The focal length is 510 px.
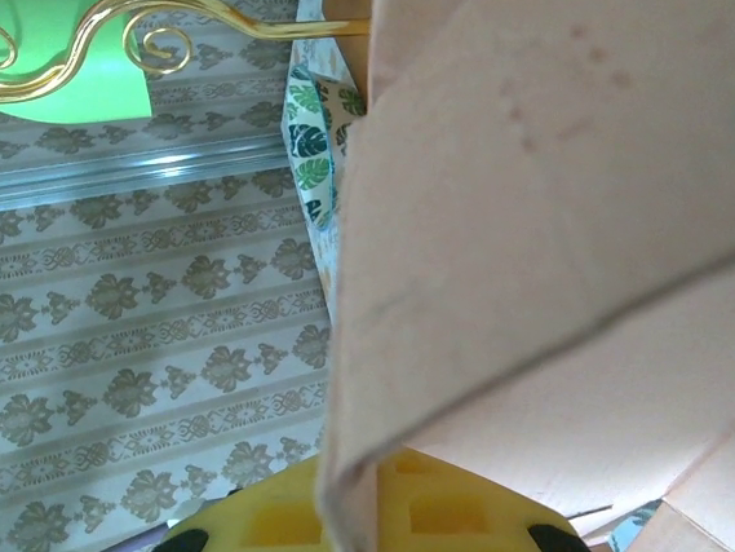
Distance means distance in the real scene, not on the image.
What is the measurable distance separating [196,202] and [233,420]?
337mm

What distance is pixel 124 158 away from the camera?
28.87 inches

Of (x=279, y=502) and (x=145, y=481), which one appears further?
(x=145, y=481)

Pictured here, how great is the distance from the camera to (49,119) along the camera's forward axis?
11.62 inches

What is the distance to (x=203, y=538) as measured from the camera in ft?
0.20

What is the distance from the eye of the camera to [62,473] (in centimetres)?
65.8

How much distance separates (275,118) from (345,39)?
0.43 metres

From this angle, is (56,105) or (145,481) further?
(145,481)

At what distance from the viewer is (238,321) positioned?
2.485ft

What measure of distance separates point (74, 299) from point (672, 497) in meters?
0.74

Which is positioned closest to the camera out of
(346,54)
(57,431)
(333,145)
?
(333,145)

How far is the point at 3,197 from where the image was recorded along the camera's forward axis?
2.303ft

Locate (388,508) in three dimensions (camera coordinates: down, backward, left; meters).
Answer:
(0.031, -0.068, -0.003)

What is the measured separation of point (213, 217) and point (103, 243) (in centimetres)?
16.3

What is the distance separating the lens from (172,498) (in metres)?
0.68

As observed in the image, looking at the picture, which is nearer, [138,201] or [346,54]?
[346,54]

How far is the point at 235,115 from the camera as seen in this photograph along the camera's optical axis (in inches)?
28.41

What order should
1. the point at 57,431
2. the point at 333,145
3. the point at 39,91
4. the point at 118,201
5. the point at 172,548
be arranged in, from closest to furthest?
the point at 172,548 < the point at 39,91 < the point at 333,145 < the point at 57,431 < the point at 118,201

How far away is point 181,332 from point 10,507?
302 mm

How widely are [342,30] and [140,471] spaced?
2.088 feet

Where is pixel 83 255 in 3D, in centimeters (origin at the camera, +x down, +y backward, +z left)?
(-3.0, -72.6, 41.5)

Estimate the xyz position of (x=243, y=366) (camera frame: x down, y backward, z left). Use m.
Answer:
(0.134, -0.744, 0.184)

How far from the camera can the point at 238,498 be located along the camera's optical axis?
70 mm
